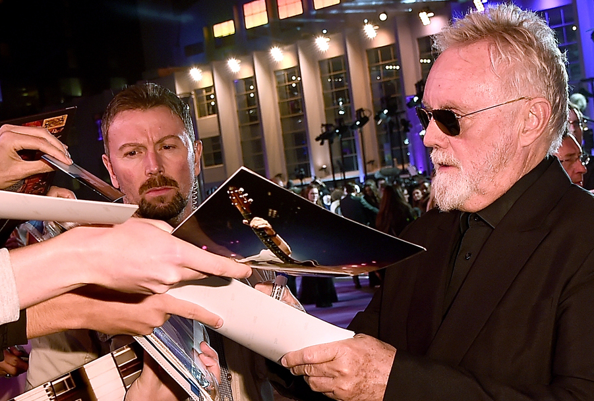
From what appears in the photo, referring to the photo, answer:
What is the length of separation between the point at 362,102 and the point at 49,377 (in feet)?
98.1

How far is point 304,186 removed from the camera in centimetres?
2240

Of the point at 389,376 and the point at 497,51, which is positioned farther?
the point at 497,51

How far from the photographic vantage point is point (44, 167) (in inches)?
68.5

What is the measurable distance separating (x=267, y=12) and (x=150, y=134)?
32062 mm

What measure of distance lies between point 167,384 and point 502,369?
30.7 inches

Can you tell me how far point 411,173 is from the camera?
2506 cm

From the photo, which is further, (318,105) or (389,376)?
(318,105)

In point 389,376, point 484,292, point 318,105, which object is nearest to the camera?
point 389,376

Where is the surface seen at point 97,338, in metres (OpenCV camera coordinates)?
(-0.57, 0.39, 2.26)

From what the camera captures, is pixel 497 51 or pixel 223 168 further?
pixel 223 168

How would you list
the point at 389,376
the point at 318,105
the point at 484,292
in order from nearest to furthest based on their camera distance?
the point at 389,376 < the point at 484,292 < the point at 318,105

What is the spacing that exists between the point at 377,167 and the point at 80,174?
28.7m

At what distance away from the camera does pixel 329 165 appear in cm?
3247

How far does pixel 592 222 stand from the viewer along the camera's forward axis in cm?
182

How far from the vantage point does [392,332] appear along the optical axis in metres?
2.10

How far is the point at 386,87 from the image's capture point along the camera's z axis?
3055 cm

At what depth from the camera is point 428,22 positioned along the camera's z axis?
27855 millimetres

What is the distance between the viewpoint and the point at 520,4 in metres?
27.5

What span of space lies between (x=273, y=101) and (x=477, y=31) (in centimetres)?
3264

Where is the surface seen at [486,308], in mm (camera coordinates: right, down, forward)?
(414, 240, 1825)

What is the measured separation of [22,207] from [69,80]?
3648 cm

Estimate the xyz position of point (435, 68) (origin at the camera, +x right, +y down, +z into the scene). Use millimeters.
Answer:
(344, -328, 2124)
